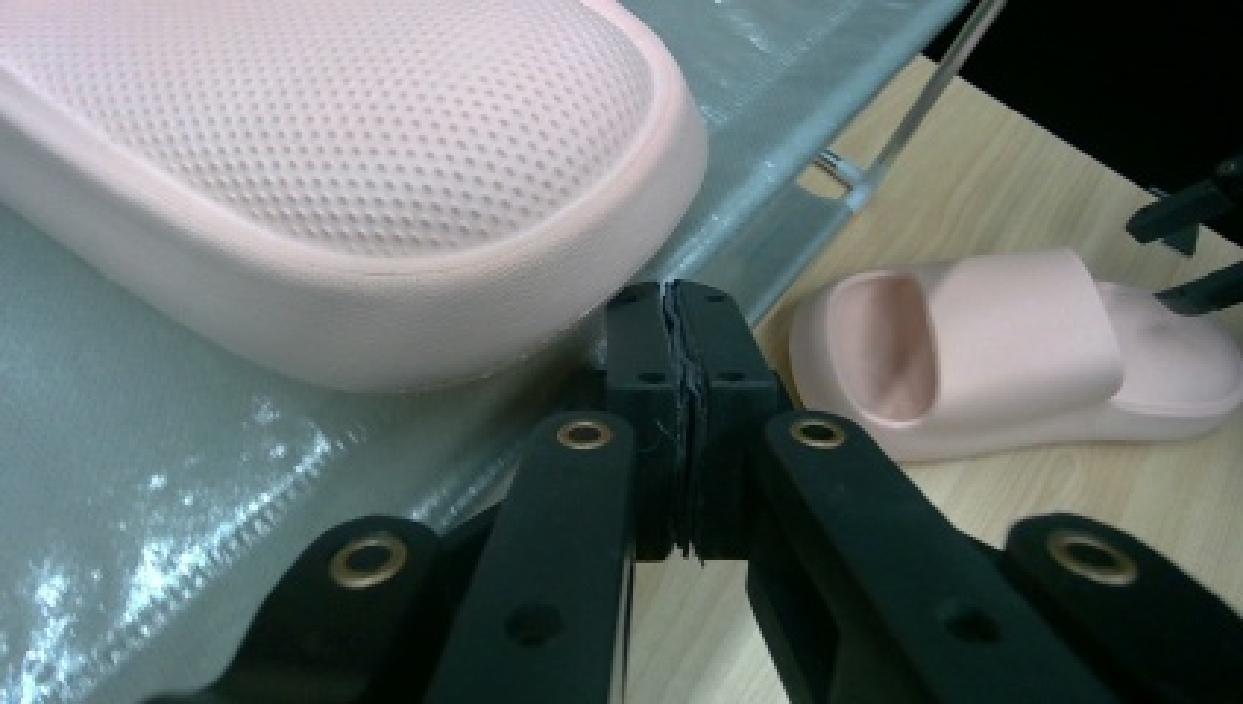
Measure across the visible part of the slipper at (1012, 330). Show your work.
Physical span ≈ 9.3 cm
Edge pixels: (1007, 257), (1022, 444)
Apparent span = √((1022 - 1007)² + (444 - 257)²) = 188 px
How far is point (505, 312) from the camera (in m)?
0.095
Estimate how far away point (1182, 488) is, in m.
0.336
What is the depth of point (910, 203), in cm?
40.6
